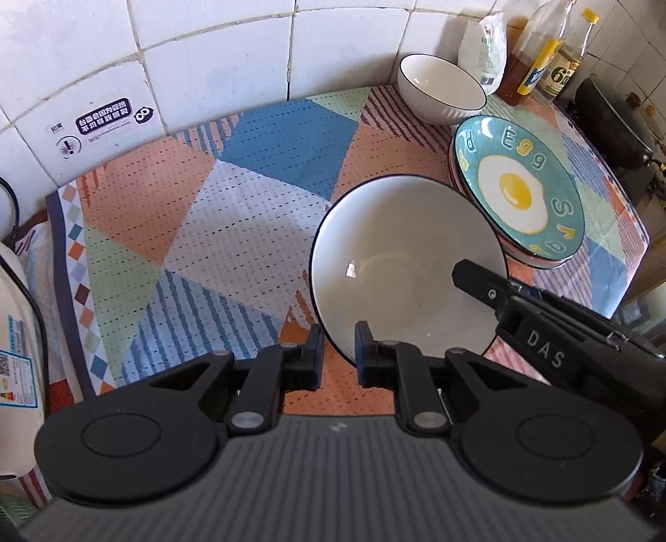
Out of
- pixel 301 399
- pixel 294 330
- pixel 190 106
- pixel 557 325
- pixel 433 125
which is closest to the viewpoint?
pixel 557 325

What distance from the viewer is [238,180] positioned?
297 millimetres

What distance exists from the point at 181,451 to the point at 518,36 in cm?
63.1

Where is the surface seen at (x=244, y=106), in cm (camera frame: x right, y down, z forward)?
(-10.8, -17.6, 32.6)

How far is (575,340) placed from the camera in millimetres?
89

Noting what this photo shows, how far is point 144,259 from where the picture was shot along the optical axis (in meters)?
0.25

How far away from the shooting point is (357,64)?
0.34 metres

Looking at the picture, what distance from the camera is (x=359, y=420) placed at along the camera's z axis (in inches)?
2.39

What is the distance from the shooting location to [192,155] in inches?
11.56

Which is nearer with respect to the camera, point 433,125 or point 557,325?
point 557,325

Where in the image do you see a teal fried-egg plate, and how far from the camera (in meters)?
(520, 187), 0.328 meters

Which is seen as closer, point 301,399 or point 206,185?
point 301,399

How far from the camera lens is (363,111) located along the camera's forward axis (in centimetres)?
35.9

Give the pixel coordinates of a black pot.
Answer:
(615, 121)

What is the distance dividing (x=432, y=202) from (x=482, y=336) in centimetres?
8.6

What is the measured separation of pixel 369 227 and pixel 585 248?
0.38m

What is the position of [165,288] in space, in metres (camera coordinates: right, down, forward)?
(-0.151, 0.028, 0.246)

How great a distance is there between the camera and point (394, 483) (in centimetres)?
4.2

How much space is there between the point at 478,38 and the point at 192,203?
16.59 inches
